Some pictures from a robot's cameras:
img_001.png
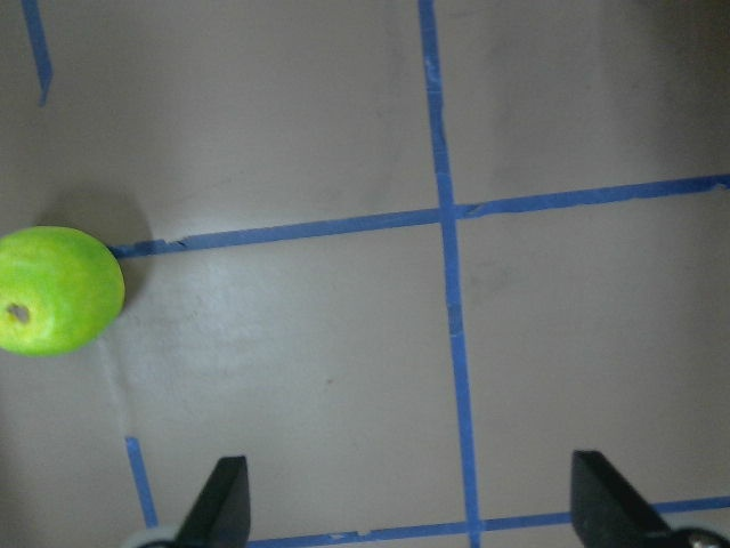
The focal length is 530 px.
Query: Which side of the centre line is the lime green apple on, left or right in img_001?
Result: left
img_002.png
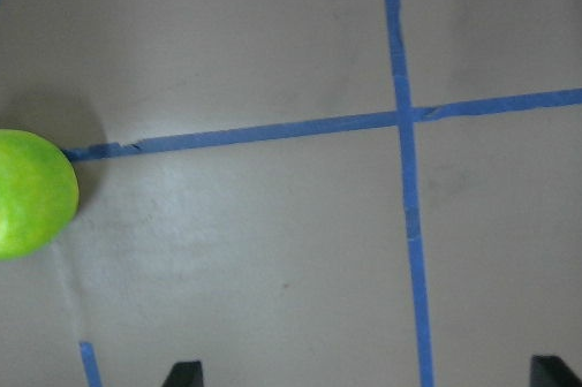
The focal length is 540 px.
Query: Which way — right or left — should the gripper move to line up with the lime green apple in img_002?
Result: left
